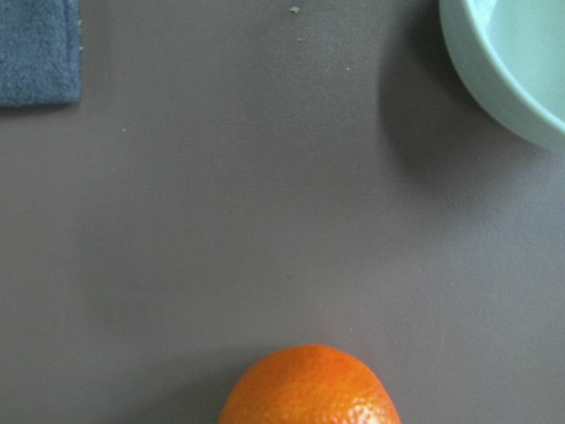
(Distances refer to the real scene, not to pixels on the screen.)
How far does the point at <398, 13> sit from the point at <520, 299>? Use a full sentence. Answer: The estimated distance from the point at <398, 13> to the point at <520, 299> is 14.1 cm.
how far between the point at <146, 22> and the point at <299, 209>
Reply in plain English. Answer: Straight-line distance, the point at <146, 22> to the point at <299, 209>: 10.8 cm.
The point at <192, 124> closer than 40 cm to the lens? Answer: yep
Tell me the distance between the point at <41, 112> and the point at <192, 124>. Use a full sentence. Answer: Measured in 3D, the distance from the point at <41, 112> to the point at <192, 124> is 6.7 cm.
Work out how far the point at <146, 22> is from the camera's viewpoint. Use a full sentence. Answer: The distance between the lens and the point at <146, 22> is 18.2 cm.
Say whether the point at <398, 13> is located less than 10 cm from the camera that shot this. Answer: nope
